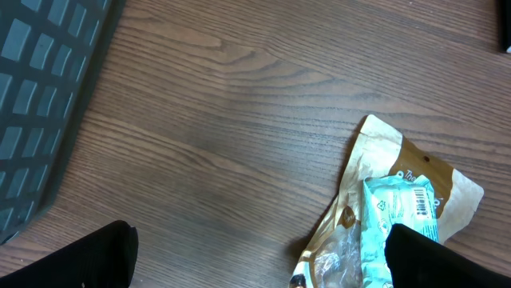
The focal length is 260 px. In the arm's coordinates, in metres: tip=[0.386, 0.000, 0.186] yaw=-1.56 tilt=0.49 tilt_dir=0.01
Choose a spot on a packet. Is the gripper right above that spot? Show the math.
Packet: pixel (399, 212)
Going straight down, the gripper lands at: (255, 180)
Error right in the image ≈ 0.134 m
Error up in the image ≈ -0.022 m
Image right, in the arm's axes = (cos(yaw), sin(yaw)) = (cos(-1.56), sin(-1.56)) = (0.011, -1.000)
Image up, in the arm's axes = (-sin(yaw), cos(yaw)) = (1.000, 0.011)
Move = error right · image right + error up · image up = 0.134 · (0.011, -1.000) + (-0.022) · (1.000, 0.011) = (-0.021, -0.134) m
New position = tip + move = (0.386, 0.000) + (-0.021, -0.134) = (0.365, -0.134) m
Length of the move = √((-0.021)² + (-0.134)²) = 0.136 m
Lined up (within 0.02 m)? 0.136 ≥ 0.02, so no
